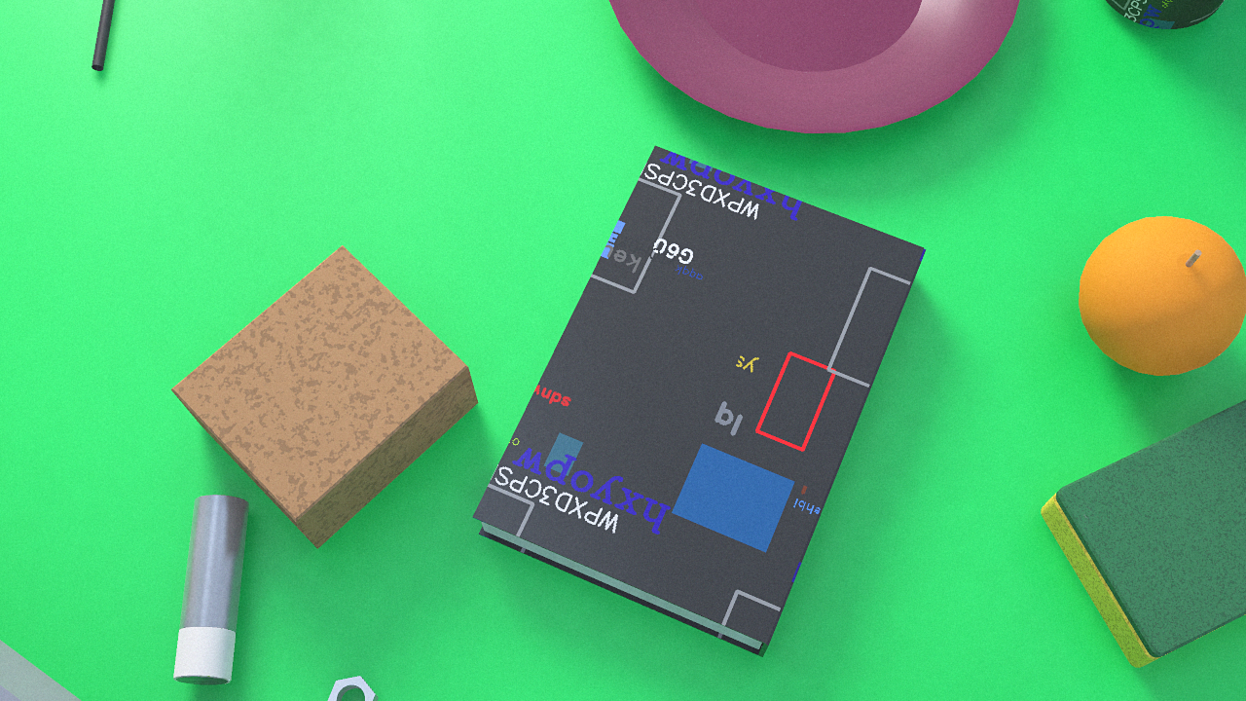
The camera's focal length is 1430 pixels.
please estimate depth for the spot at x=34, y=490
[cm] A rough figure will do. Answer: 58 centimeters.
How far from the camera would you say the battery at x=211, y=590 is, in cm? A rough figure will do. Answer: 54 centimeters.
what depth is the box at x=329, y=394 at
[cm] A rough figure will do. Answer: 55 centimeters.
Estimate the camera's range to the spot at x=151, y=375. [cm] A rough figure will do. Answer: 60 centimeters.
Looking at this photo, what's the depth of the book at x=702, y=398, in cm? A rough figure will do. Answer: 57 centimeters.
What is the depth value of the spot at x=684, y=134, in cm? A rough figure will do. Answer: 64 centimeters.
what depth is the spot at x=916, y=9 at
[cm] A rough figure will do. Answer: 66 centimeters.
